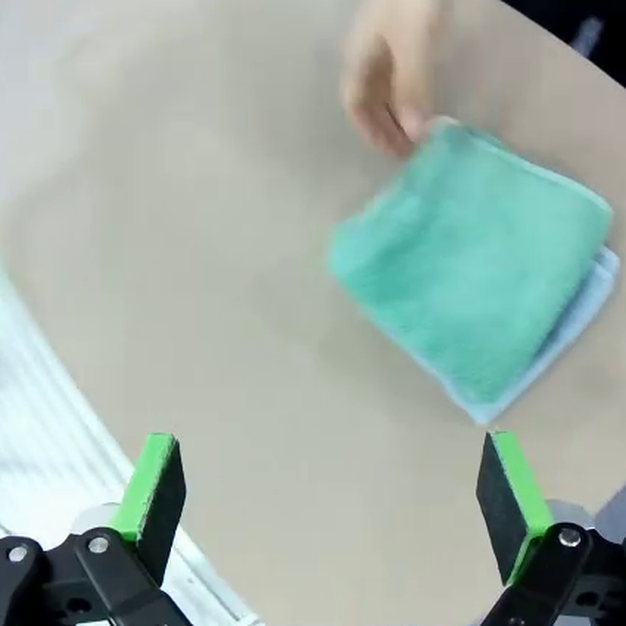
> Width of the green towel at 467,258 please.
16.1 cm
